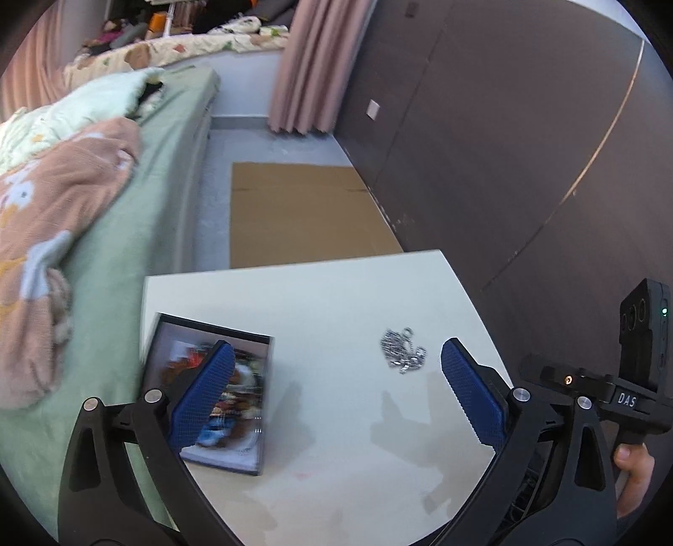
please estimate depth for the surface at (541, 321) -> roughly 522 mm
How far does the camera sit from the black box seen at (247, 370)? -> roughly 217 mm
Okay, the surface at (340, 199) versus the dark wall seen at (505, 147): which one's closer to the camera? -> the dark wall seen at (505, 147)
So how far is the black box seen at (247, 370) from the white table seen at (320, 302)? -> roughly 122 mm
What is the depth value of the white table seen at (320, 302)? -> roughly 306 mm
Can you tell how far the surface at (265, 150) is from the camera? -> roughly 1341 mm
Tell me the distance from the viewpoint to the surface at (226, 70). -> roughly 1083 mm
